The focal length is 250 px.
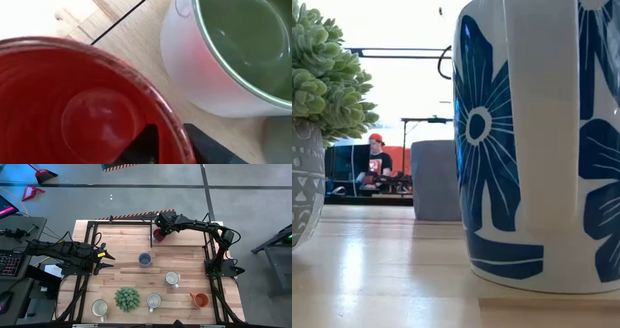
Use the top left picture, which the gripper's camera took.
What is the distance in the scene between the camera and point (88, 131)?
0.149 metres

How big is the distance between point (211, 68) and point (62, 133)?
3.77 inches

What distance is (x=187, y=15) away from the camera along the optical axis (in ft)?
0.335

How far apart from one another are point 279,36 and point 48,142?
0.536ft

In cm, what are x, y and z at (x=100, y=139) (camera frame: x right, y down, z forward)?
(-2.7, 3.4, 15.0)

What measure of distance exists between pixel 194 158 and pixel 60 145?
9.5cm

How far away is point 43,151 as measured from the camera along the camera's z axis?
0.132 metres

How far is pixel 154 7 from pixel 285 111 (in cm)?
12.0

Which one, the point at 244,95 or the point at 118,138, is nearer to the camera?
the point at 244,95

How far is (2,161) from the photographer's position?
0.108 meters

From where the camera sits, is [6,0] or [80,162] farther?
[6,0]

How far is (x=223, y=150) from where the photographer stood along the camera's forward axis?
0.258ft

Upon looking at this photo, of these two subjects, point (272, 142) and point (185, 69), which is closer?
point (185, 69)

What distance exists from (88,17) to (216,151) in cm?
18.8

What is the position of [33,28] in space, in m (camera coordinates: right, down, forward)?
(-0.100, -0.047, 0.226)

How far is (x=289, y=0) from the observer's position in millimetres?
162

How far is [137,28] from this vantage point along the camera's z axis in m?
0.183

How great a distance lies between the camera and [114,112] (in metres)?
0.150

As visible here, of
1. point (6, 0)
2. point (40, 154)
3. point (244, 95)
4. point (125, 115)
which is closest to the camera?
point (244, 95)

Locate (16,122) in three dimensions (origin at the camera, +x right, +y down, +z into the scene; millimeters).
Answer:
(-59, 19, 116)

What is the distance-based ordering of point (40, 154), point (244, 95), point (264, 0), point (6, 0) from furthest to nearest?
point (6, 0) > point (264, 0) > point (40, 154) > point (244, 95)

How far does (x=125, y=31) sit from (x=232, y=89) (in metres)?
0.105

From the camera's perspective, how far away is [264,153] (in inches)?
6.95
